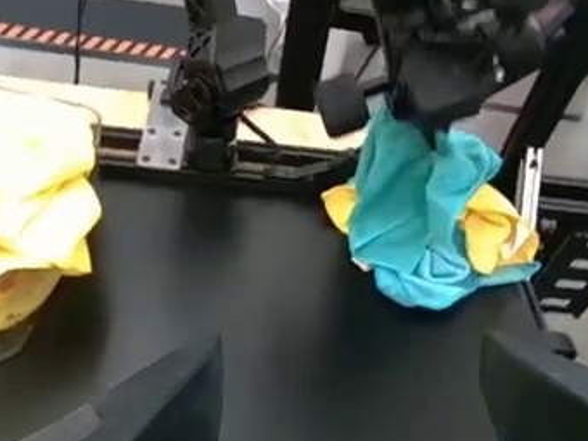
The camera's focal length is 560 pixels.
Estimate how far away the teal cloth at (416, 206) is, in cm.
58.3
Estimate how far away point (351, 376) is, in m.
0.524
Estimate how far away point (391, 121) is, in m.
0.556
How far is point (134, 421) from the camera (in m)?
0.069
